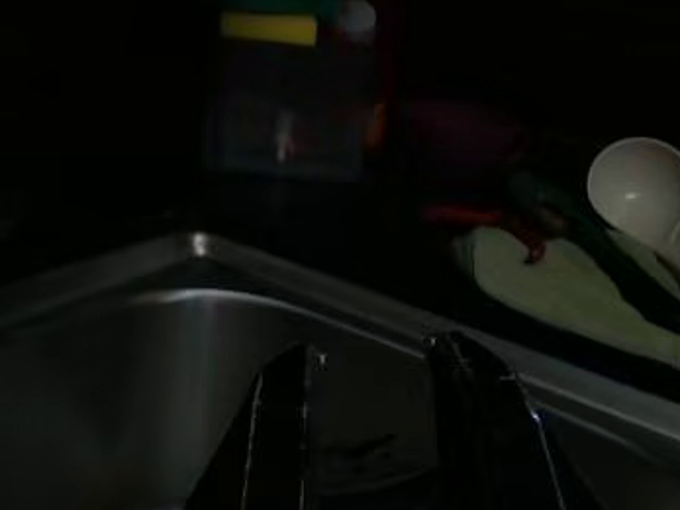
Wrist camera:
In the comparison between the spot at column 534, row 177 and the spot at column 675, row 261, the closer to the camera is the spot at column 675, row 261.
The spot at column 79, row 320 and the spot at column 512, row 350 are 0.24 m apart.
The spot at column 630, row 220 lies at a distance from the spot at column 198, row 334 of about 0.30 m.
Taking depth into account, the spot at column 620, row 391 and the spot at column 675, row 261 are 0.13 m apart.
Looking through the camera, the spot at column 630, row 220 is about 0.55 m away.
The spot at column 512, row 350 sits 0.43 m from the camera.
